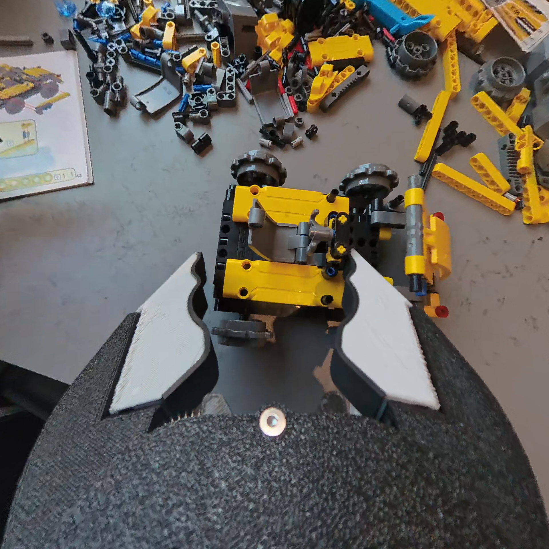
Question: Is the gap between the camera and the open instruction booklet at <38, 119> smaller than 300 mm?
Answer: Yes

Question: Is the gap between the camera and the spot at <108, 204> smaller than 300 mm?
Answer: Yes

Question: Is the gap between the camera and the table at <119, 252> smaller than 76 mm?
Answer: No

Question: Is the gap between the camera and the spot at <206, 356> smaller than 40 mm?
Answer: No

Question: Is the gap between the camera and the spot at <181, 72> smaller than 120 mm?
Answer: No

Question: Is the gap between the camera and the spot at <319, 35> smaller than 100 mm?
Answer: No

